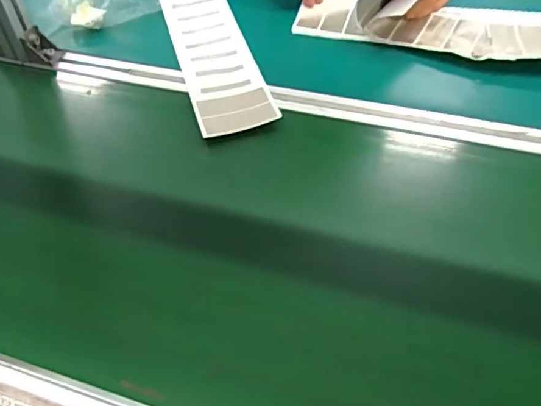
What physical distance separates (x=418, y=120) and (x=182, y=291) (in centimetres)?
35.3

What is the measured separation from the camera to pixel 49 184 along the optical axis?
570 mm

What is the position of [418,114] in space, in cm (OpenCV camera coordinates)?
(17.6, -10.4, 61.7)

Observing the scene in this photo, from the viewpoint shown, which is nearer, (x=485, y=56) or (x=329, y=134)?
(x=329, y=134)

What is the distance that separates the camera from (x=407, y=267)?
48.4 centimetres

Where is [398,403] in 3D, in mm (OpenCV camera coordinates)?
(114, 181, 420)

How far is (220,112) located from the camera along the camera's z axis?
2.043 ft

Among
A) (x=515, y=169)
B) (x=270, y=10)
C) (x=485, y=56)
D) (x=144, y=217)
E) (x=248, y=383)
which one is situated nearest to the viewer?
(x=248, y=383)

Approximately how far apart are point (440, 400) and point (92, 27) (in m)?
0.696

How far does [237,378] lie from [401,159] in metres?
0.329

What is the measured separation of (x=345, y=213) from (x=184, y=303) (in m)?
0.235

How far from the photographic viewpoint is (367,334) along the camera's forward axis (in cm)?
45.1

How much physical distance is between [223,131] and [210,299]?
0.231 metres

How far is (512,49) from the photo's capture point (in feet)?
2.259

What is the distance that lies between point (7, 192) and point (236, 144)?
0.943 feet

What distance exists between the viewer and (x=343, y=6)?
2.530 feet

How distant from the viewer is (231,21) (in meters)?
0.766

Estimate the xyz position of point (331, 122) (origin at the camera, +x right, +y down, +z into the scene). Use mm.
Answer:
(73, -98, 621)

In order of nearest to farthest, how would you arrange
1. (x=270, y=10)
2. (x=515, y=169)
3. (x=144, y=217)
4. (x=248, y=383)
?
(x=248, y=383) → (x=144, y=217) → (x=515, y=169) → (x=270, y=10)

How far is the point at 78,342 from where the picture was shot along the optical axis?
1.417ft

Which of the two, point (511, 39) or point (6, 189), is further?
point (511, 39)

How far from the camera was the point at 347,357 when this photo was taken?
1.442 feet

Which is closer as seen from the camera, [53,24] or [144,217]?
[144,217]
